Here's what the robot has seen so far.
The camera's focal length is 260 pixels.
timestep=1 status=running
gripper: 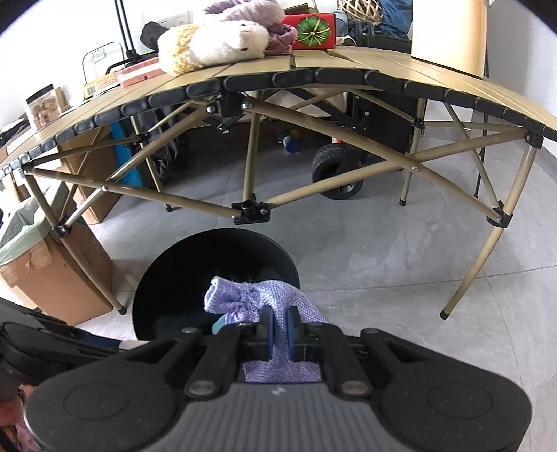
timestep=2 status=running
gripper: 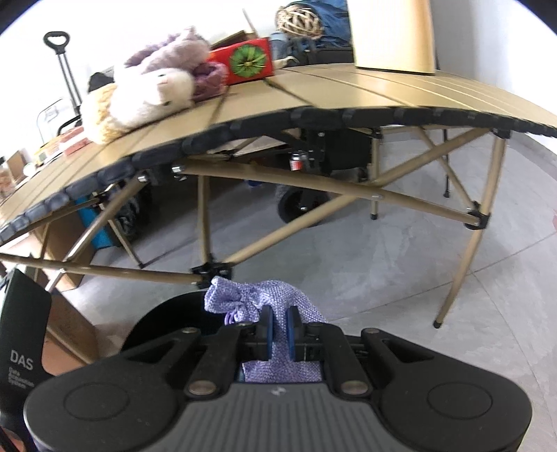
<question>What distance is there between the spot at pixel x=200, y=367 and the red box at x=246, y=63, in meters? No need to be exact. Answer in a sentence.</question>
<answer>The actual distance between the spot at pixel x=200, y=367 and the red box at x=246, y=63 is close to 0.43m.</answer>
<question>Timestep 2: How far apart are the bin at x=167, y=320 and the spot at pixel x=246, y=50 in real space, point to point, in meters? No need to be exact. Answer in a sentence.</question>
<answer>The distance separating the bin at x=167, y=320 and the spot at pixel x=246, y=50 is roughly 0.44m.</answer>
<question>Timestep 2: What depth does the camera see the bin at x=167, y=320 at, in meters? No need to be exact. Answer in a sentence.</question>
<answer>From where the picture was taken, the bin at x=167, y=320 is about 0.35m away.</answer>
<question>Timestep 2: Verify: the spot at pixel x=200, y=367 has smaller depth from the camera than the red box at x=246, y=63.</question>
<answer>Yes</answer>
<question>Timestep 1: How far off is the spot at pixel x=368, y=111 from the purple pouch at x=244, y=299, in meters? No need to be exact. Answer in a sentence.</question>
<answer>The direct distance between the purple pouch at x=244, y=299 and the spot at pixel x=368, y=111 works out to 0.69m.</answer>
